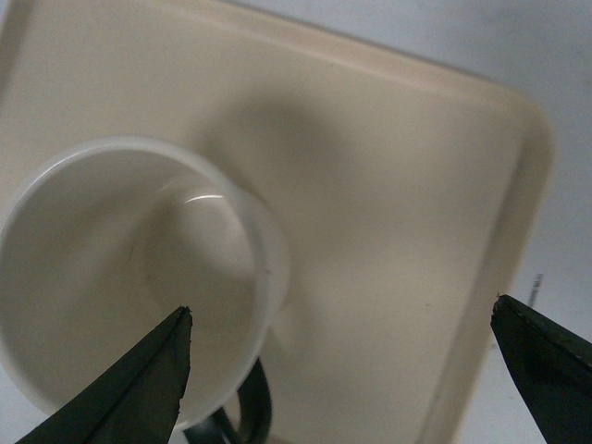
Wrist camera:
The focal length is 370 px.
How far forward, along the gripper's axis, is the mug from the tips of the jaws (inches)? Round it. 4 inches
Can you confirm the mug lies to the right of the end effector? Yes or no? No
